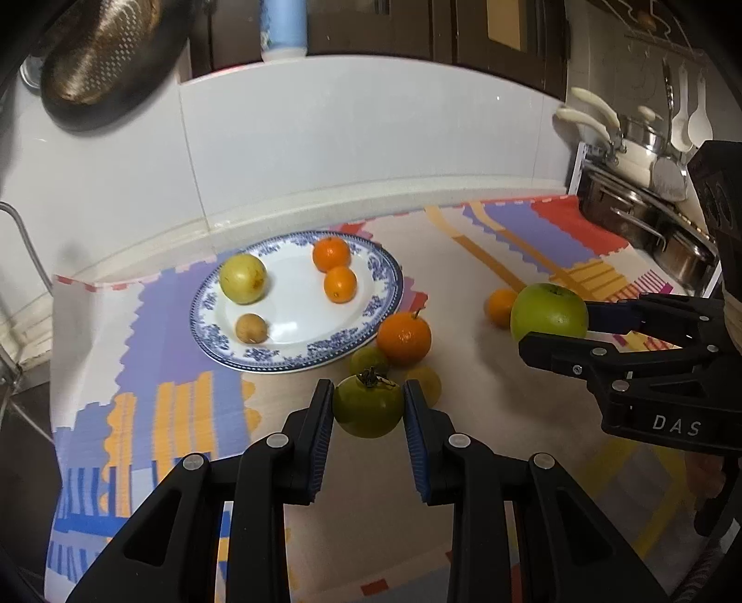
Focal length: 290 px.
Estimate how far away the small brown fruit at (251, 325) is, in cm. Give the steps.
Actual span ≈ 2.5 cm
Edge pixels: (251, 313), (251, 344)
Span in pixels = 344 − 313 = 31 px
Distance from the camera = focal length × actual span ÷ span in pixels = 290 × 2.5 ÷ 31 = 23.4 cm
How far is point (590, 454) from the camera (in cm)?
14.2
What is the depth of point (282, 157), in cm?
30.5
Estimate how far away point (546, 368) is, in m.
0.12
